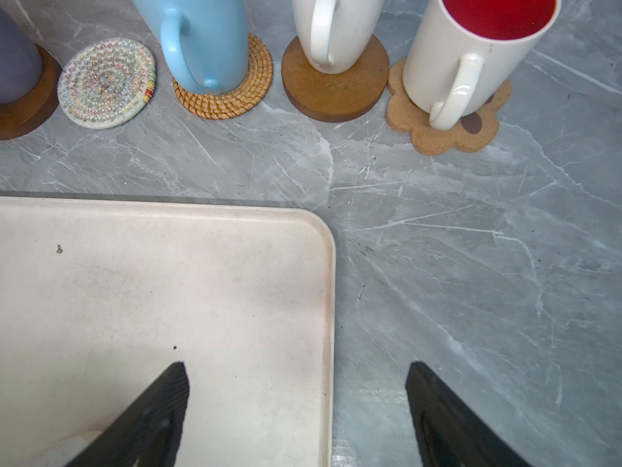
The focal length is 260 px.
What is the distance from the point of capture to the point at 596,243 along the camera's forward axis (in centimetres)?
23.6

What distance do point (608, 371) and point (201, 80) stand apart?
1.320 ft

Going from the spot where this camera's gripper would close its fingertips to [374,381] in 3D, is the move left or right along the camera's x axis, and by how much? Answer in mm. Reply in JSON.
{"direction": "right", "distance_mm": 54}

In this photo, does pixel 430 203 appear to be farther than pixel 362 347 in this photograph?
Yes

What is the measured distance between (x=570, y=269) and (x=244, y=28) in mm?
339

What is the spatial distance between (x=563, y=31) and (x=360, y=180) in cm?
27.7

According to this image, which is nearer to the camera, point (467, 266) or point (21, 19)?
point (467, 266)

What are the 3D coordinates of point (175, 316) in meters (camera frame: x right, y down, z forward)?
(-0.116, 0.065, 0.220)

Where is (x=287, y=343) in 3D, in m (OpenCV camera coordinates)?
(-0.020, 0.083, 0.215)

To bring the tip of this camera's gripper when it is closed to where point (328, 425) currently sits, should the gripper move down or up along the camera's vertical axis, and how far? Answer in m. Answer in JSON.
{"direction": "down", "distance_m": 0.082}

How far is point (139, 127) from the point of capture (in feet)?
0.862

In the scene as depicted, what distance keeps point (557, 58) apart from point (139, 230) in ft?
1.476

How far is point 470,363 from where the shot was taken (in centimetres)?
21.5

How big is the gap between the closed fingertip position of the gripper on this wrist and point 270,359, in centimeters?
12.8

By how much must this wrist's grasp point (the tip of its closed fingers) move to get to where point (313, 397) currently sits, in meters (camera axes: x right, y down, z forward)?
(0.006, 0.071, 0.110)

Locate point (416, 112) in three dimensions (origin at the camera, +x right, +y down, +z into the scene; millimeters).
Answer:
(103, -111, 257)

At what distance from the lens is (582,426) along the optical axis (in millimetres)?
206

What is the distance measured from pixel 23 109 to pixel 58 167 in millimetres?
71

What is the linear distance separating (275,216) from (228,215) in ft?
0.142

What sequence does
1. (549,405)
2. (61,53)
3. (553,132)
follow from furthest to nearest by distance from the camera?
(61,53), (553,132), (549,405)

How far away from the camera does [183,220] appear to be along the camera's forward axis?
0.237m

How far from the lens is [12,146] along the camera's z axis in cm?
25.9

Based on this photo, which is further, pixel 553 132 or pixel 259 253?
pixel 553 132

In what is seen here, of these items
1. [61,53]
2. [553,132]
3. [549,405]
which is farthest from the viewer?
[61,53]

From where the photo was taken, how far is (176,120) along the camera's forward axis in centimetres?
26.4

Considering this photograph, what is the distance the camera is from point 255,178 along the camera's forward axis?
25.0cm

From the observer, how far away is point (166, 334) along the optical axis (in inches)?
8.52
